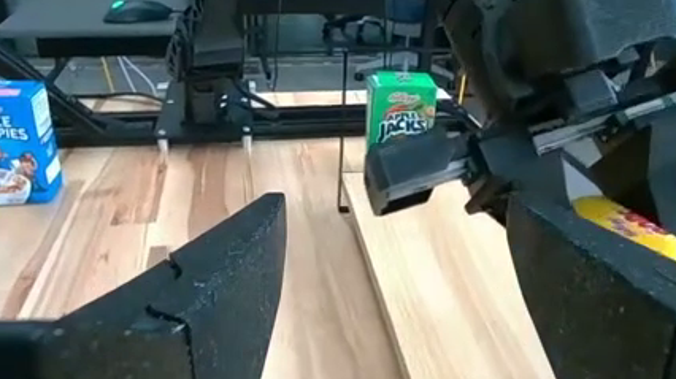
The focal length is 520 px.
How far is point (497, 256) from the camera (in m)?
0.43
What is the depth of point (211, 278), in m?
0.07
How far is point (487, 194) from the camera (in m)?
0.23
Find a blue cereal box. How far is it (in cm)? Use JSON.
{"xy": [0, 116], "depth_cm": 49.5}
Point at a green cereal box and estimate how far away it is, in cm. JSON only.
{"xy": [402, 91], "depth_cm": 59.0}
